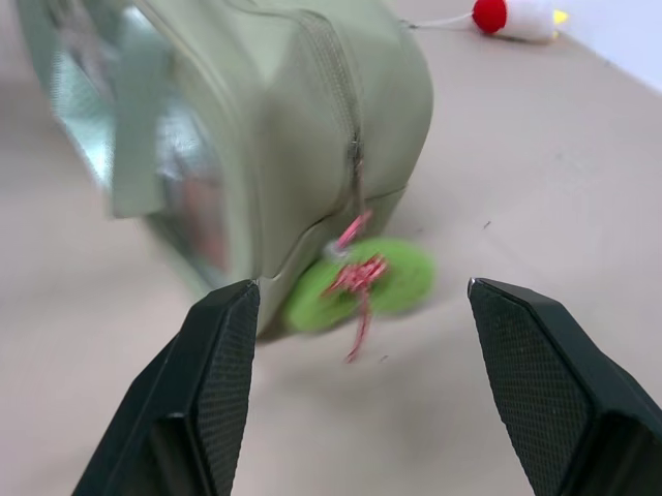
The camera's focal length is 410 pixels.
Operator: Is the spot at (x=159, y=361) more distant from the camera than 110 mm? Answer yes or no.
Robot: No
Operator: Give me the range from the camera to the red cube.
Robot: I don't see a red cube.
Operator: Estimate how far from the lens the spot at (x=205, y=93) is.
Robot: The depth at the spot at (x=205, y=93) is 117 mm.
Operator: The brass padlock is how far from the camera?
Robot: I can't spot any brass padlock.
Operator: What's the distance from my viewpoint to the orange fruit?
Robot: I can't tell, because I don't see any orange fruit.
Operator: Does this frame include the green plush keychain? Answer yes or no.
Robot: Yes
